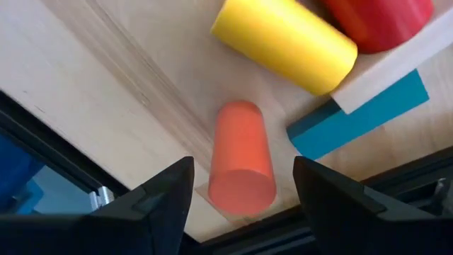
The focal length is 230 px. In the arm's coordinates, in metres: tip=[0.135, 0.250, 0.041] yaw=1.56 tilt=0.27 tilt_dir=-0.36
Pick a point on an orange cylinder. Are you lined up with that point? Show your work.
Orange cylinder: at (241, 159)
Spot straight below the gripper: (247, 165)
Error right in the image ≈ -0.003 m
Error up in the image ≈ 0.013 m
Image right, in the arm's axes = (cos(yaw), sin(yaw)) = (cos(1.56), sin(1.56)) = (0.011, 1.000)
Image up, in the arm's axes = (-sin(yaw), cos(yaw)) = (-1.000, 0.011)
Move = error right × image right + error up × image up = -0.003 × (0.011, 1.000) + 0.013 × (-1.000, 0.011) = (-0.013, -0.003) m
Target = tip + move = (0.135, 0.250) + (-0.013, -0.003) = (0.122, 0.247) m
Distance to move = √((-0.013)² + (-0.003)²) = 0.013 m
Lined up (within 0.02 m)? 0.013 < 0.02, so yes
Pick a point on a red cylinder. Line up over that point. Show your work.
Red cylinder: at (383, 17)
Spot straight below the gripper: (247, 165)
Error right in the image ≈ 0.047 m
Error up in the image ≈ 0.063 m
Image right, in the arm's axes = (cos(yaw), sin(yaw)) = (cos(1.56), sin(1.56)) = (0.011, 1.000)
Image up, in the arm's axes = (-sin(yaw), cos(yaw)) = (-1.000, 0.011)
Move = error right × image right + error up × image up = 0.047 × (0.011, 1.000) + 0.063 × (-1.000, 0.011) = (-0.062, 0.048) m
Target = tip + move = (0.135, 0.250) + (-0.062, 0.048) = (0.073, 0.298) m
Distance to move = √((-0.062)² + 0.048²) = 0.078 m
Lined up before the move (within 0.02 m)? 0.078 ≥ 0.02, so no
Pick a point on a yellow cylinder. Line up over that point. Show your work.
Yellow cylinder: at (287, 35)
Spot straight below the gripper: (247, 165)
Error right in the image ≈ 0.012 m
Error up in the image ≈ 0.056 m
Image right, in the arm's axes = (cos(yaw), sin(yaw)) = (cos(1.56), sin(1.56)) = (0.011, 1.000)
Image up, in the arm's axes = (-sin(yaw), cos(yaw)) = (-1.000, 0.011)
Move = error right × image right + error up × image up = 0.012 × (0.011, 1.000) + 0.056 × (-1.000, 0.011) = (-0.056, 0.013) m
Target = tip + move = (0.135, 0.250) + (-0.056, 0.013) = (0.079, 0.263) m
Distance to move = √((-0.056)² + 0.013²) = 0.057 m
Lined up before the move (within 0.02 m)? 0.057 ≥ 0.02, so no
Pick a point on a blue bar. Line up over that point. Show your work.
Blue bar: at (361, 116)
Spot straight below the gripper: (247, 165)
Error right in the image ≈ 0.059 m
Error up in the image ≈ 0.013 m
Image right, in the arm's axes = (cos(yaw), sin(yaw)) = (cos(1.56), sin(1.56)) = (0.011, 1.000)
Image up, in the arm's axes = (-sin(yaw), cos(yaw)) = (-1.000, 0.011)
Move = error right × image right + error up × image up = 0.059 × (0.011, 1.000) + 0.013 × (-1.000, 0.011) = (-0.012, 0.059) m
Target = tip + move = (0.135, 0.250) + (-0.012, 0.059) = (0.123, 0.309) m
Distance to move = √((-0.012)² + 0.059²) = 0.060 m
Lined up before the move (within 0.02 m)? 0.060 ≥ 0.02, so no
